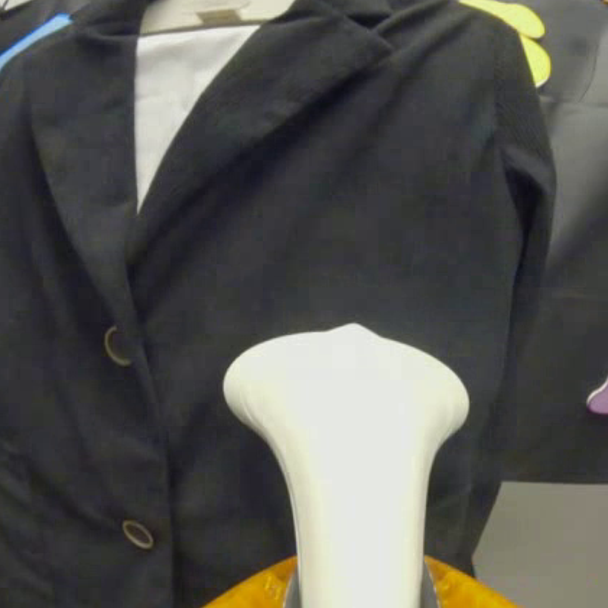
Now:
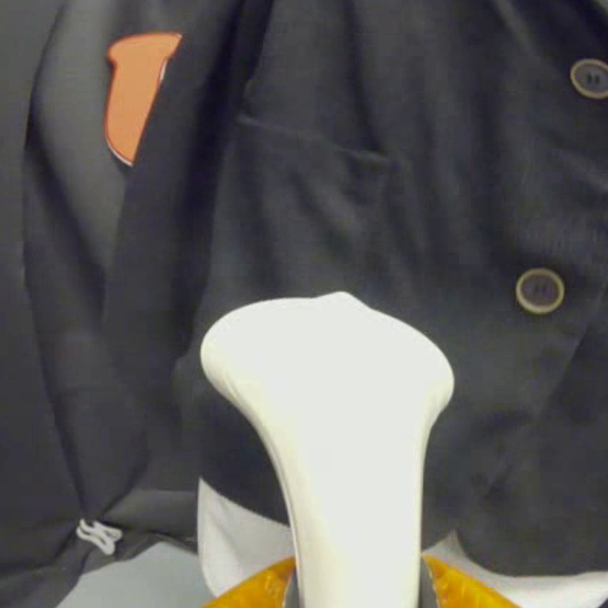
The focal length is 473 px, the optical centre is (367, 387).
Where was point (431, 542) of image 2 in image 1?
out of view
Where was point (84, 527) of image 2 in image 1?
out of view
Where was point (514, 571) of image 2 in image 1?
out of view
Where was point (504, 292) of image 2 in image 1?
[113, 535]
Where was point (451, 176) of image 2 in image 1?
[53, 460]
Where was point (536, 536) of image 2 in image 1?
out of view
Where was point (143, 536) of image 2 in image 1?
out of view
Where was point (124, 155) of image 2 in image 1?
out of view
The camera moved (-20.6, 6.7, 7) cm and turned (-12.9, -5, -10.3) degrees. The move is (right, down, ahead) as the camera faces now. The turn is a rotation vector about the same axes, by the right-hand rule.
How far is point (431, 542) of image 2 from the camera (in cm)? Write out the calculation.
In image 1: out of view, so can't triangulate
Estimated depth ≈ 25.5 cm
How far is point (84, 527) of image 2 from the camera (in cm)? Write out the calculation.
In image 1: out of view, so can't triangulate
Estimated depth ≈ 116.5 cm
